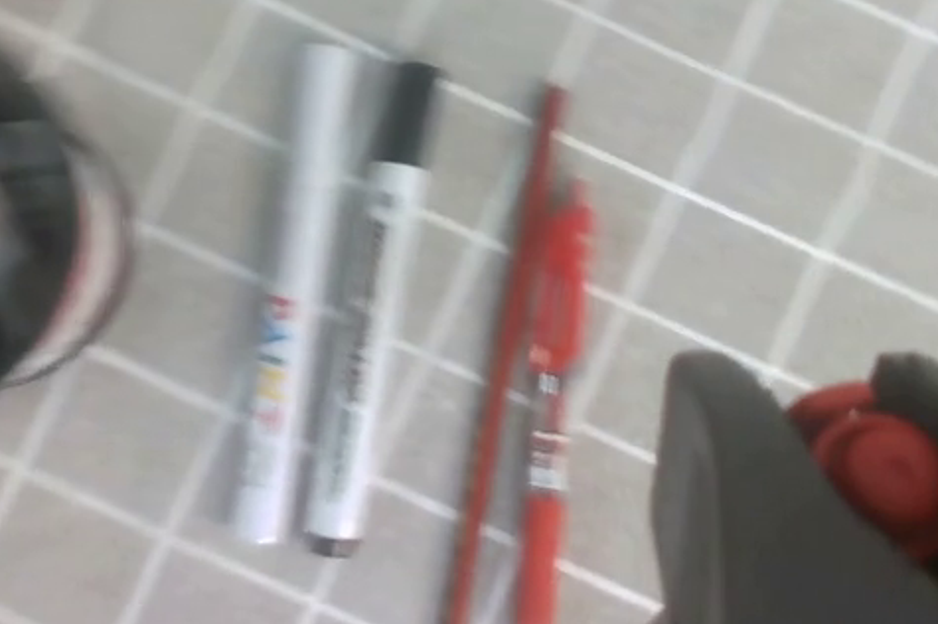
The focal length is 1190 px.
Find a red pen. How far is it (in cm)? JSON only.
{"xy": [563, 291], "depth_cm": 35.5}
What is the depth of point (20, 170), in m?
0.289
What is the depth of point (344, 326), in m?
0.352
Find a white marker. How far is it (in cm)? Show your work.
Location: (326, 79)
Opposite edges: (259, 542), (333, 46)
Span in pixels = √((333 − 259)² + (542 − 46)²) = 501 px
Actual span ≈ 14.6 cm
Distance from the camera = focal length × actual span / span in pixels = 1190 × 14.6 / 501 = 34.7 cm
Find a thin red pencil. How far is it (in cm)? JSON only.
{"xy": [514, 312], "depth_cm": 35.9}
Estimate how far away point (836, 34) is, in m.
0.372
